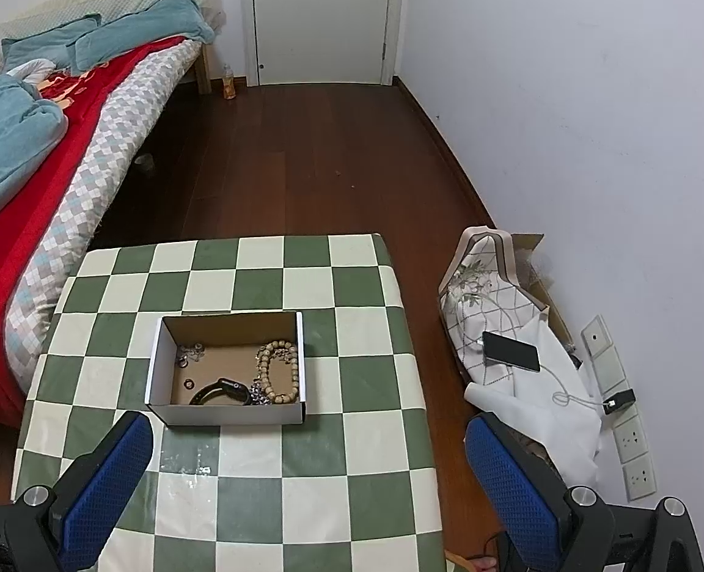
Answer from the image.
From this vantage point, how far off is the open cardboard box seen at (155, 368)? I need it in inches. 15.2 in
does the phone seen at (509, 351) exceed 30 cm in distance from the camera Yes
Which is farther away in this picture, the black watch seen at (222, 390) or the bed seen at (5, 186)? The bed
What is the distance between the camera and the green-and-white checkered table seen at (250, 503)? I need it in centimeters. 36.3 cm
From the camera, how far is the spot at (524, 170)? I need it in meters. 1.056 m
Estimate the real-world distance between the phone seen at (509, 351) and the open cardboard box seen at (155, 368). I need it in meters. 0.730 m
